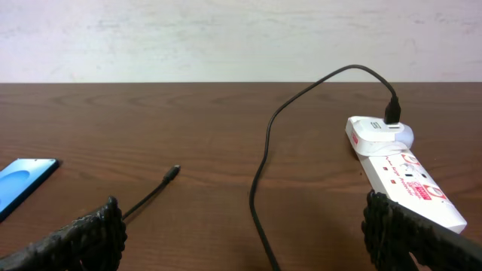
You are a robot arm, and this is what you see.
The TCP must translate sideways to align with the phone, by 31 cm left.
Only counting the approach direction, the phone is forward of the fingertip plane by 22 cm.
